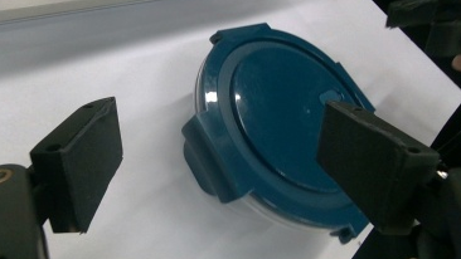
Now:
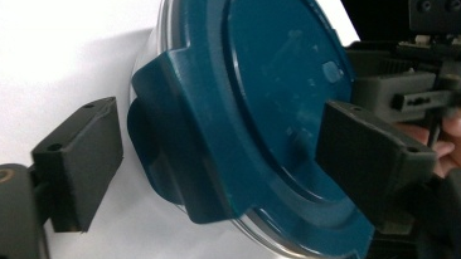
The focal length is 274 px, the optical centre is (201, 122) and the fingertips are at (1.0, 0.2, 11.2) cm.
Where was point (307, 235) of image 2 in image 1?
[303, 211]
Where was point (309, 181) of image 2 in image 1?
[304, 178]
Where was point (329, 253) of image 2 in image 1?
[324, 225]
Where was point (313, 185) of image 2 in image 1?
[309, 181]
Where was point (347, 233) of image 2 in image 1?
[342, 213]
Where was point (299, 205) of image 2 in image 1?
[295, 194]
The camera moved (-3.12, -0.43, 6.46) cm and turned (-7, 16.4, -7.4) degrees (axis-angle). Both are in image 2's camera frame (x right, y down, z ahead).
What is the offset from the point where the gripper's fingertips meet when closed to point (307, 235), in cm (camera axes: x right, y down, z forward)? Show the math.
In image 1: (303, 211)
Lens distortion: small
Without the rotation = (303, 211) rotated by (7, -16.4, 7.4) degrees = (210, 178)
Shift in x = 210 − 307 = -97 px
Pixels from centre = 210 − 201 = 9 px
Depth = (focal length × move right − pixels from centre × move ahead) / shift = (274 × (-3.12) − 9 × 6.46) / (-97) = (-854.88 − 58.14) / (-97) = -913.02 / (-97) = 9.4 cm
Right of the camera = (x − centre x) × depth / focal length = (307 − 201) × 9.4 / 274 = 3.6 cm
Down from the camera = (y − centre y) × depth / focal length = (235 − 122) × 9.4 / 274 = 3.9 cm
Offset = (right, down, depth) − fingertips = (3.6, 3.9, 9.4) − (1.0, 0.2, 11.2) = (2.6, 3.7, -1.8) cm
Between the fingers? no
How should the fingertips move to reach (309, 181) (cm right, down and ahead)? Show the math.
In image 1: (304, 178)
Lens distortion: small
Without the rotation = (304, 178) rotated by (7, -16.4, 7.4) degrees = (215, 148)
Shift in x = 215 − 309 = -94 px
Pixels from centre = 215 − 201 = 14 px
Depth = (focal length × move right − pixels from centre × move ahead) / shift = (274 × (-3.12) − 14 × 6.46) / (-94) = (-854.88 − 90.44) / (-94) = -945.32 / (-94) = 10.1 cm
Right of the camera = (x − centre x) × depth / focal length = (309 − 201) × 10.1 / 274 = 4.0 cm
Down from the camera = (y − centre y) × depth / focal length = (181 − 122) × 10.1 / 274 = 2.2 cm
Offset = (right, down, depth) − fingertips = (4.0, 2.2, 10.1) − (1.0, 0.2, 11.2) = (3.0, 2.0, -1.1) cm
Between the fingers? maybe
